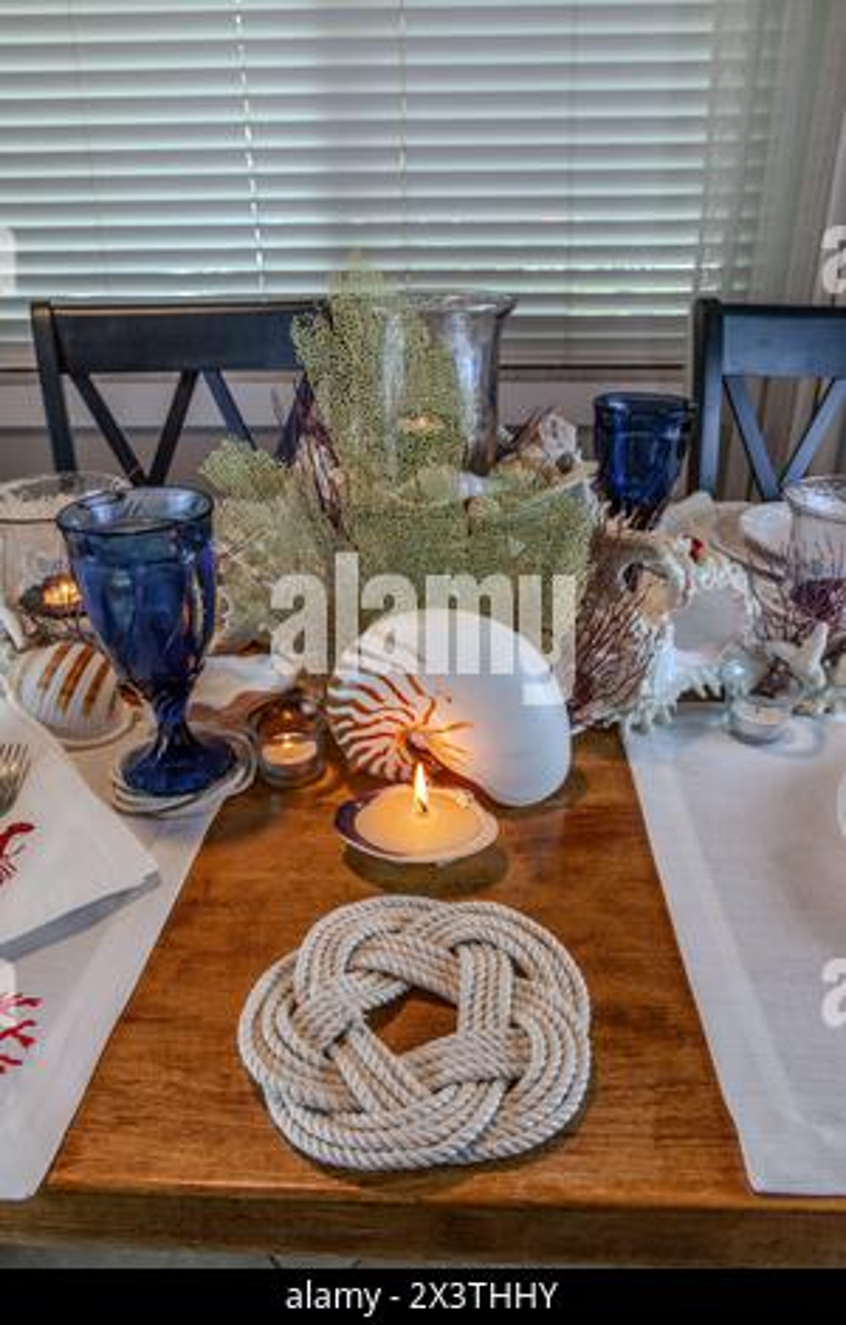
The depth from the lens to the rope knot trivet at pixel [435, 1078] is 62.6 centimeters.
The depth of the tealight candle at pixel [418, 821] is 78.1 centimeters.
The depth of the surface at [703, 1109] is 62.4 centimeters.
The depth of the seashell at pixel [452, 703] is 79.0 centimeters.
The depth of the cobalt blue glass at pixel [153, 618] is 79.8 centimeters.
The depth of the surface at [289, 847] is 79.7 centimeters.
